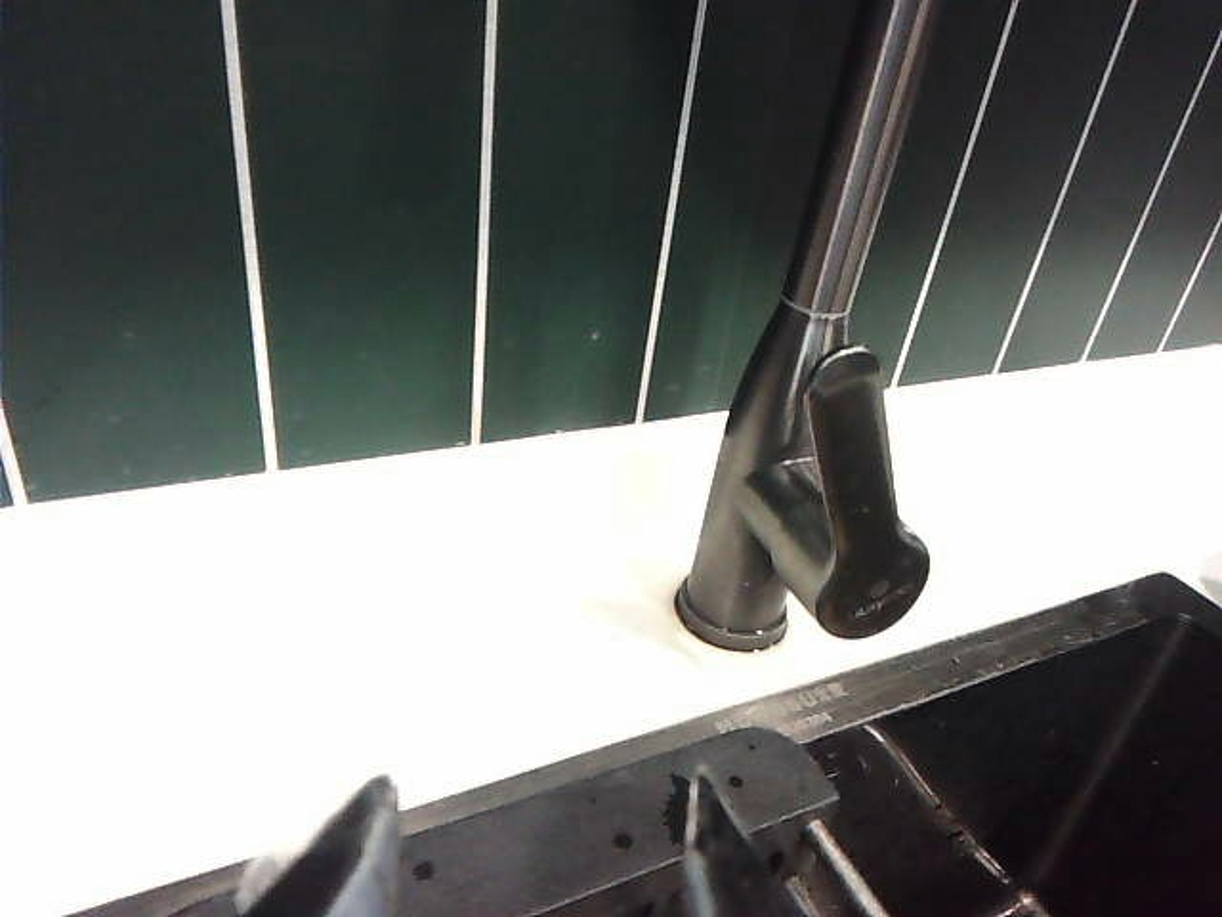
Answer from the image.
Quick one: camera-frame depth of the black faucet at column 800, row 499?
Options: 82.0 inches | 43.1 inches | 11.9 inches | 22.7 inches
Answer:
11.9 inches
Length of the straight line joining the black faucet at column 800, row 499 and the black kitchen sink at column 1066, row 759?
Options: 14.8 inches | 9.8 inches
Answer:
9.8 inches
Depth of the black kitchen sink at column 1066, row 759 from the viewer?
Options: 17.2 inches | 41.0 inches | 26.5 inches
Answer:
17.2 inches
